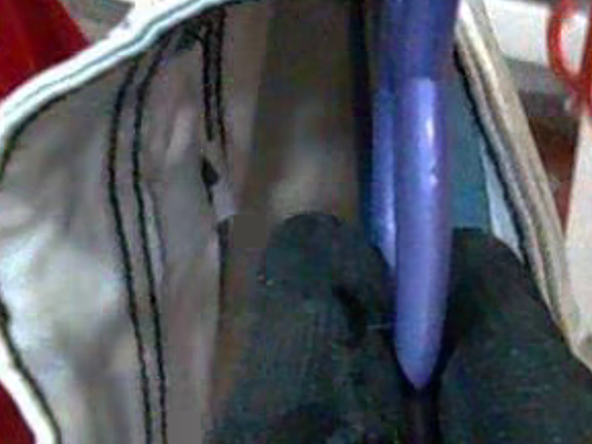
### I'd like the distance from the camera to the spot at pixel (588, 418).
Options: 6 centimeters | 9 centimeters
6 centimeters

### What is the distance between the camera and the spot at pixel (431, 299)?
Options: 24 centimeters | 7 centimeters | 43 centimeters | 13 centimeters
7 centimeters

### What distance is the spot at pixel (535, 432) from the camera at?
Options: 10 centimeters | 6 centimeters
6 centimeters

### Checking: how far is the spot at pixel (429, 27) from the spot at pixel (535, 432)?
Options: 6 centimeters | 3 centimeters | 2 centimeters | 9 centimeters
3 centimeters

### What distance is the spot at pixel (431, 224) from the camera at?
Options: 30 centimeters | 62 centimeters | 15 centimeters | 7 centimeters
7 centimeters

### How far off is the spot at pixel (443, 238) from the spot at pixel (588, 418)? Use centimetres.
2 centimeters

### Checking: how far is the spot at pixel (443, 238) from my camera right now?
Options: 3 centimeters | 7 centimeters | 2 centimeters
7 centimeters

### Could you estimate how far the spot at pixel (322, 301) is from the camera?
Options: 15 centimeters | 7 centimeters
7 centimeters

